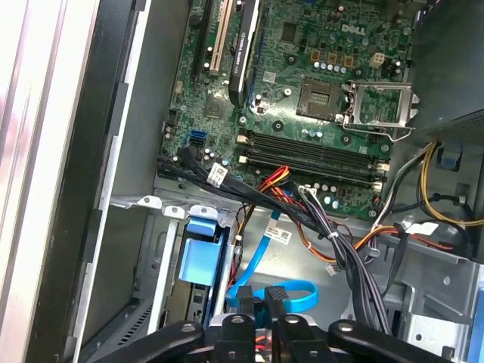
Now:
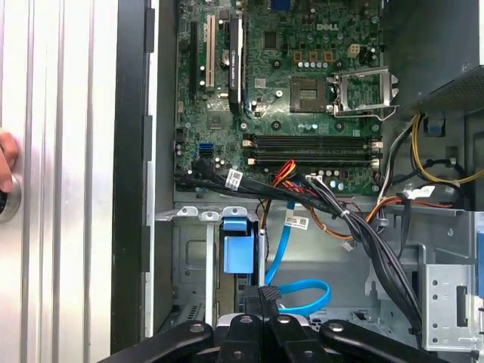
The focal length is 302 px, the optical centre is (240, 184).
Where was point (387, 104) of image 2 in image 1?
[402, 125]
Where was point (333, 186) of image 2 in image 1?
[327, 202]
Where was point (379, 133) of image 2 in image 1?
[387, 154]
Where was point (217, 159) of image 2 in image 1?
[207, 151]
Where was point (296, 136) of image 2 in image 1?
[297, 141]
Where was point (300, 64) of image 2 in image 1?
[316, 64]
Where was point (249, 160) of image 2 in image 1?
[241, 158]
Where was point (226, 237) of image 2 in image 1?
[188, 240]
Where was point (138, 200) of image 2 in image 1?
[93, 179]
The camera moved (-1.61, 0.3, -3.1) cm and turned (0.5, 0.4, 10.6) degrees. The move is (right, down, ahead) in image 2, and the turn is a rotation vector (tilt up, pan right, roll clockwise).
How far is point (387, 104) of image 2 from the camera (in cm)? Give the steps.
Same point in image 1: (402, 125)
Lens distortion: small
Corrected for the turn = (402, 125) rotated by (-0.5, -0.4, -10.6) degrees = (386, 100)
Parallax in y = 100 - 104 = -4 px, too small to triangulate
Depth by eye ≈ 33.3 cm
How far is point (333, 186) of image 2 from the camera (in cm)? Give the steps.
Same point in image 1: (327, 202)
Lens distortion: small
Corrected for the turn = (327, 202) rotated by (-0.5, -0.4, -10.6) degrees = (327, 188)
Parallax in x = 327 - 333 = -6 px, too small to triangulate
Depth by eye ≈ 35.0 cm
